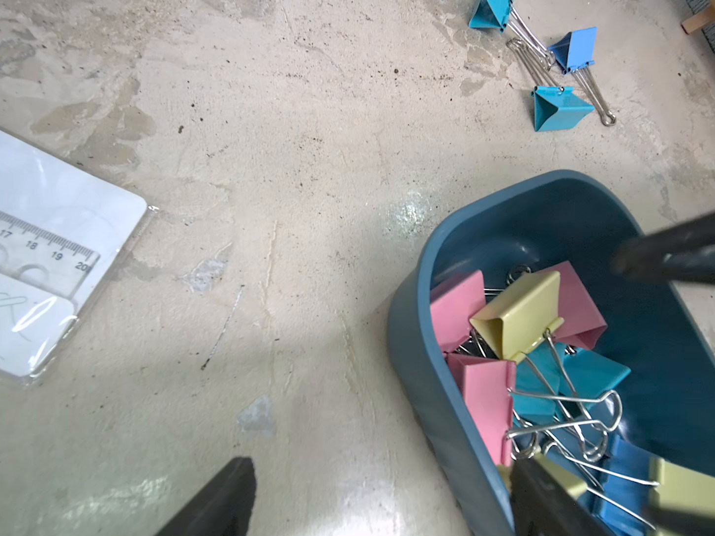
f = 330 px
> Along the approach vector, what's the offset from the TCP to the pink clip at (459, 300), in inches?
approximately 3.9 inches
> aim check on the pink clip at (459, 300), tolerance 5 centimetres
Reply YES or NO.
YES
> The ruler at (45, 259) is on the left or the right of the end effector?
left
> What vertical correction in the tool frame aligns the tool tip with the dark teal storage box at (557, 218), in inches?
up: 1.2 inches
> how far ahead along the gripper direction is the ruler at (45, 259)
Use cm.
approximately 6.1 centimetres
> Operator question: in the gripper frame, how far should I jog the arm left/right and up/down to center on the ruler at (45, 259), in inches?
left: 5.5 inches and up: 1.5 inches
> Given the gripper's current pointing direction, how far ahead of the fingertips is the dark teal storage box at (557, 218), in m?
approximately 0.144 metres
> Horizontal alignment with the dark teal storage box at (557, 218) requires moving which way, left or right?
right
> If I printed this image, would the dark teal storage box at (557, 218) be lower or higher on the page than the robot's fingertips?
higher
